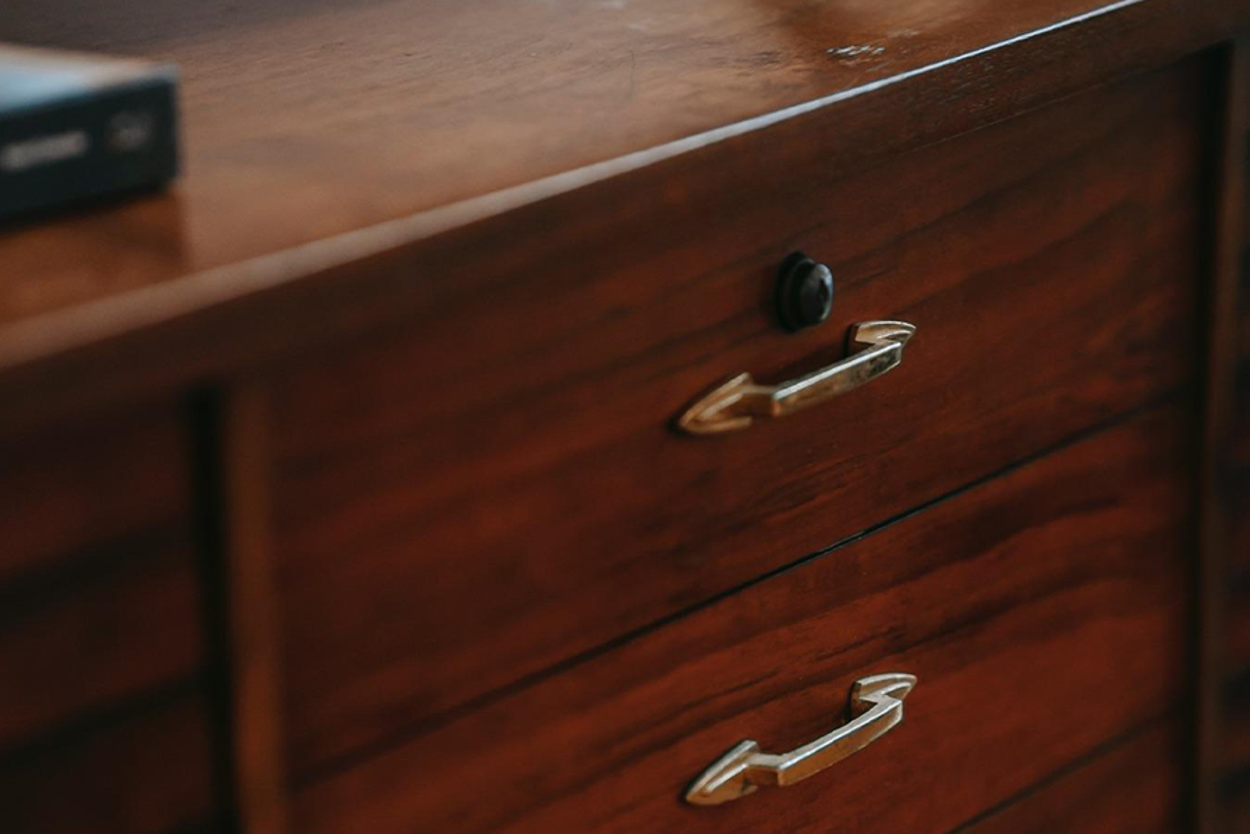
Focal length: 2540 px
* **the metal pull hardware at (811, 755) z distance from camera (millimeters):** 972
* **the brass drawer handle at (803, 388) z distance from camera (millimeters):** 927
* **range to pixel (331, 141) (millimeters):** 877
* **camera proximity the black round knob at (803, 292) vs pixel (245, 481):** pixel (245, 481)
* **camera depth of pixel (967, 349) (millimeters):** 1033
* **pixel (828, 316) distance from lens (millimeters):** 957
